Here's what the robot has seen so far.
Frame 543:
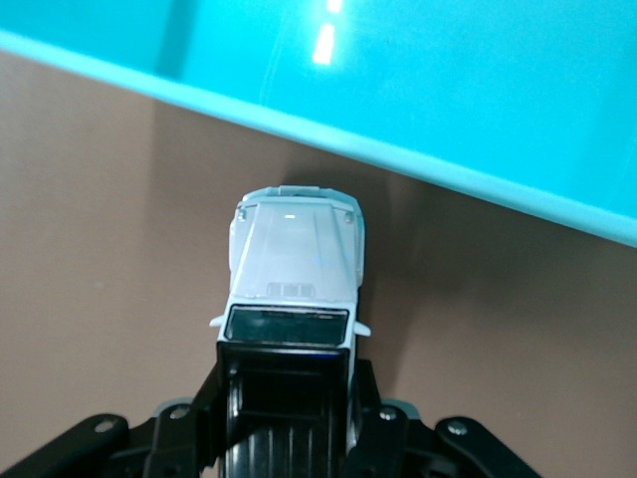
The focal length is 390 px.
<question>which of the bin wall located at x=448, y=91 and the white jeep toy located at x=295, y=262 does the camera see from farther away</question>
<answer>Given the bin wall located at x=448, y=91 and the white jeep toy located at x=295, y=262, the farther one from the lens is the bin wall.</answer>
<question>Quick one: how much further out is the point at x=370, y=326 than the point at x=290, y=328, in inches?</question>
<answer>The point at x=370, y=326 sits deeper in the scene than the point at x=290, y=328, by 1.9 inches.</answer>
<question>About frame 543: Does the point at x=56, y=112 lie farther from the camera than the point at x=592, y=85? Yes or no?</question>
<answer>yes</answer>
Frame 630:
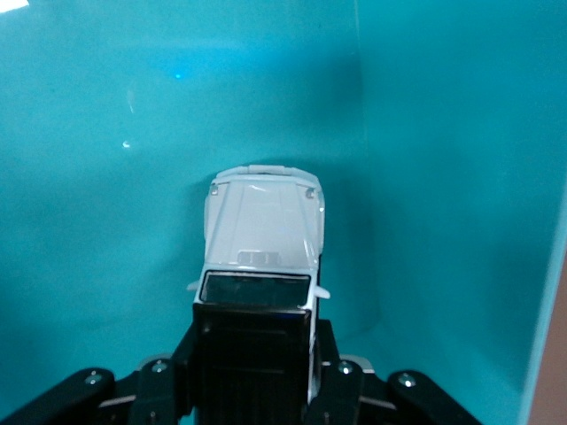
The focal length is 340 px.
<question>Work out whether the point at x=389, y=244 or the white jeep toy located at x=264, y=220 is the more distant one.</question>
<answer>Of the point at x=389, y=244 and the white jeep toy located at x=264, y=220, the camera is farther from the point at x=389, y=244.</answer>
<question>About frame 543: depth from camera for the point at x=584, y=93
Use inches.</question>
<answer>The estimated depth of the point at x=584, y=93 from the camera is 6.4 inches.</answer>
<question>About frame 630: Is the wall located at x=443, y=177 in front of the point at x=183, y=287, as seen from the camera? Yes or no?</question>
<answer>yes</answer>
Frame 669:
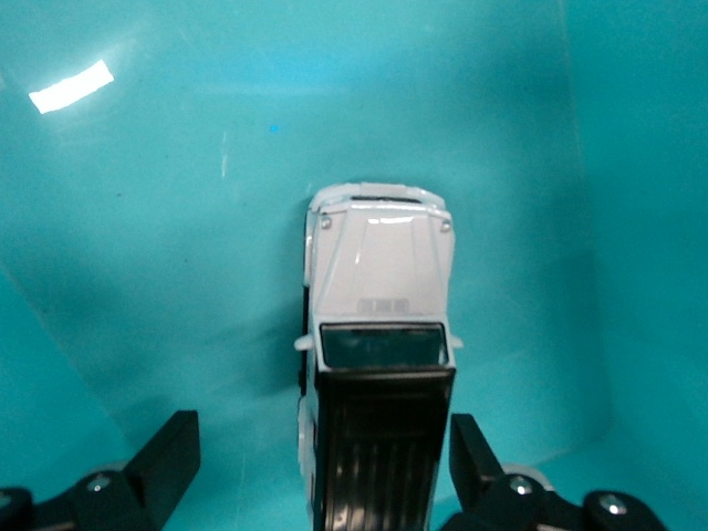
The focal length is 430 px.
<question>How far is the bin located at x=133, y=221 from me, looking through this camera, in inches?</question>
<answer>The z-distance from the camera to the bin located at x=133, y=221 is 6.0 inches.</answer>
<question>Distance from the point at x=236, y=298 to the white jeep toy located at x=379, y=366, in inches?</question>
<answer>The distance from the white jeep toy located at x=379, y=366 to the point at x=236, y=298 is 2.7 inches.</answer>
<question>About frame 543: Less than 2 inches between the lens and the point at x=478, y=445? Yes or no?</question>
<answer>no</answer>
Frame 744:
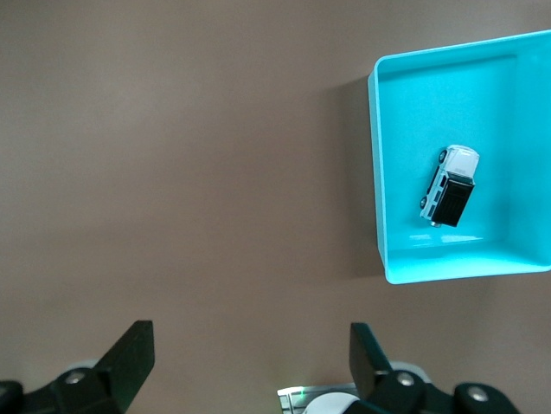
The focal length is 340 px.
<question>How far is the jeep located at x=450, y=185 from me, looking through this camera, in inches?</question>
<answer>Relative to the camera, the jeep located at x=450, y=185 sits at a depth of 19.8 inches.</answer>
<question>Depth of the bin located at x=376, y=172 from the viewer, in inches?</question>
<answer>The photo places the bin located at x=376, y=172 at a depth of 20.1 inches.</answer>
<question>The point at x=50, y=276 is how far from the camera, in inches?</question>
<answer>The point at x=50, y=276 has a depth from the camera of 26.1 inches.</answer>
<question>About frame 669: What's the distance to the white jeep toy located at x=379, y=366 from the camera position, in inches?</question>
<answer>The camera is separated from the white jeep toy located at x=379, y=366 by 5.1 inches.</answer>
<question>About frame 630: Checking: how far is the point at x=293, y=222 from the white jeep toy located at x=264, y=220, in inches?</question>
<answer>The estimated distance from the white jeep toy located at x=264, y=220 to the point at x=293, y=222 is 0.5 inches.</answer>
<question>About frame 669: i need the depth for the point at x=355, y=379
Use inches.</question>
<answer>Measured from the camera, the point at x=355, y=379 is 5.0 inches away.</answer>
